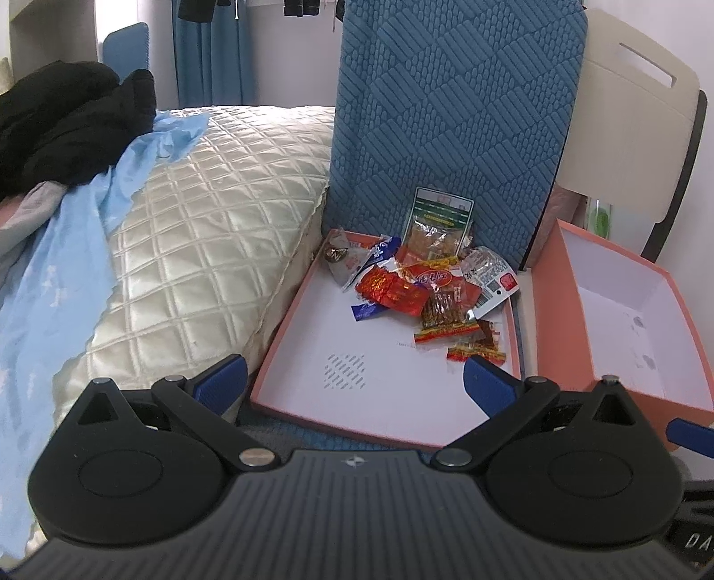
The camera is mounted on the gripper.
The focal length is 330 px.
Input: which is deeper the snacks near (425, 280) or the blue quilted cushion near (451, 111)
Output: the snacks
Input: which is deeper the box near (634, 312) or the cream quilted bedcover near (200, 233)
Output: the box
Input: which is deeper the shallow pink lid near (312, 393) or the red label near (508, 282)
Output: the red label
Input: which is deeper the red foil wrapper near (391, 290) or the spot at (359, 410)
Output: the red foil wrapper near (391, 290)
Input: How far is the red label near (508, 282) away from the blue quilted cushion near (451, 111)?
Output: 29.4 centimetres
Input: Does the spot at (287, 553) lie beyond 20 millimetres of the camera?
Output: yes
